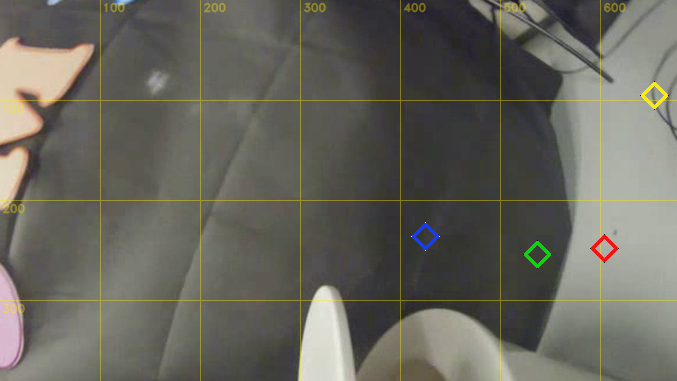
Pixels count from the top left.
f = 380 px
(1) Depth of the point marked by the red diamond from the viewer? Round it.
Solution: ~52 centimetres
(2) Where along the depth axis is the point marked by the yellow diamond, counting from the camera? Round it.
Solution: ~52 centimetres
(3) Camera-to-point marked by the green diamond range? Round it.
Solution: ~59 centimetres
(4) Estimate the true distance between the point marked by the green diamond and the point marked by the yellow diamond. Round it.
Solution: ~46 centimetres
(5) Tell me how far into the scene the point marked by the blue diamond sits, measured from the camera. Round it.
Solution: ~56 centimetres
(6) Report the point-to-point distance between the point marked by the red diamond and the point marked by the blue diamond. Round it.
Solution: ~32 centimetres
